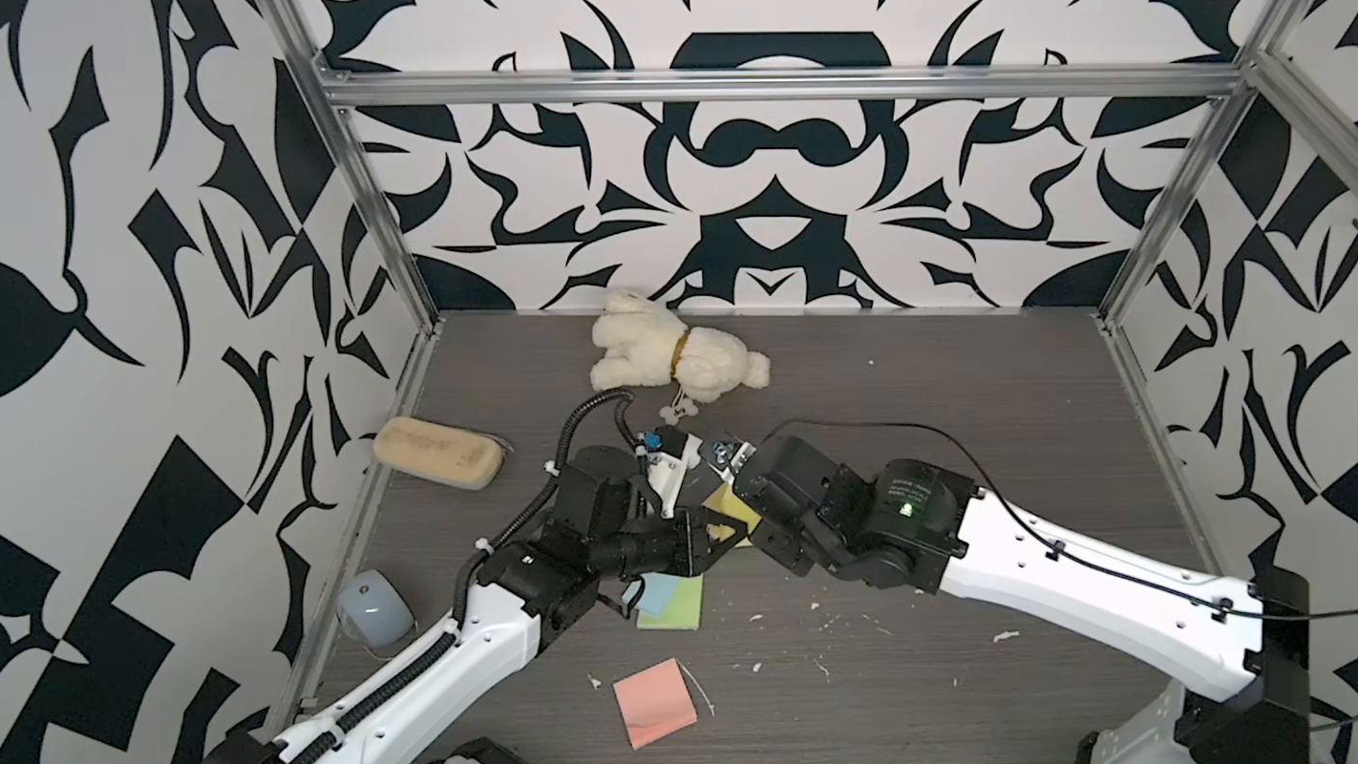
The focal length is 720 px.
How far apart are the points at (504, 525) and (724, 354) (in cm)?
48.2
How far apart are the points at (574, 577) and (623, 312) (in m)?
0.542
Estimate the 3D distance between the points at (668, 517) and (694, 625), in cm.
23.7
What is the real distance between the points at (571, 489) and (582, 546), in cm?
5.0
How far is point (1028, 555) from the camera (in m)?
0.464
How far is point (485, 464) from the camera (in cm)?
99.1
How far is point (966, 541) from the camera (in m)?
0.471
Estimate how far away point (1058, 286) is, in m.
1.216
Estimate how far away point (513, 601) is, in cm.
56.0
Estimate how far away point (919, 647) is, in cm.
87.2
